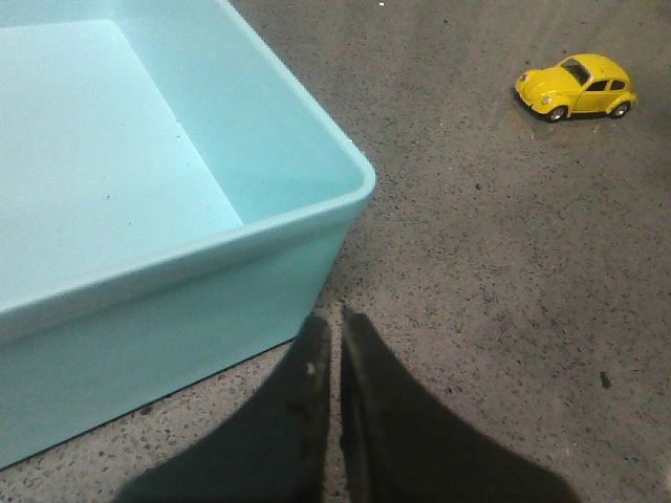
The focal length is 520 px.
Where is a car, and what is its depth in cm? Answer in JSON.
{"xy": [585, 83], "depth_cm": 41.3}
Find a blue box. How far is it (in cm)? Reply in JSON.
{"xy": [182, 194], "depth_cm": 28.4}
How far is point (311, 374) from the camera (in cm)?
8.4
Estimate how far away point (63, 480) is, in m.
0.187
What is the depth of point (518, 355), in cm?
26.4
